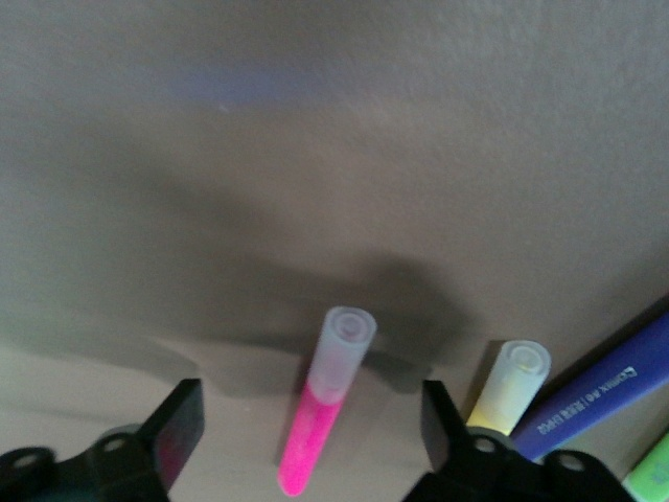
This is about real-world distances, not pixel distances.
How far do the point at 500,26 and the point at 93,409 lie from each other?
0.191 meters

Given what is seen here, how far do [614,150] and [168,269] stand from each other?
110 mm

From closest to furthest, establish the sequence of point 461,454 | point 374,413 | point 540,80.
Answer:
point 540,80 < point 461,454 < point 374,413

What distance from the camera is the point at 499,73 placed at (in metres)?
0.074

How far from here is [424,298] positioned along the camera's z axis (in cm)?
11.4

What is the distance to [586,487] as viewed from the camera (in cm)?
9.0

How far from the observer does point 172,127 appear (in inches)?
3.28

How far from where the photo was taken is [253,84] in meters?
0.077

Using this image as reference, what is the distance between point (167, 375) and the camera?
146 mm

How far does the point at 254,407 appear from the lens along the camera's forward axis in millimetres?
159

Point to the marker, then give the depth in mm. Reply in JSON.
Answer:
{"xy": [315, 440], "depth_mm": 152}

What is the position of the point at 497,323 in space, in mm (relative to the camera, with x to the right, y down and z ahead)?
(47, 20, 119)

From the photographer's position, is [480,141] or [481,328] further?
[481,328]

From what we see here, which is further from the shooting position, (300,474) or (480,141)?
(300,474)

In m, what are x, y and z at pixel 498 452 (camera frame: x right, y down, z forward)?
(0.041, 0.051, 0.103)

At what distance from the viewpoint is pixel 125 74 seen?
0.077 meters

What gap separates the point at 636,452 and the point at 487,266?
136 mm

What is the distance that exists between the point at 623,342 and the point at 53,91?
0.161 m
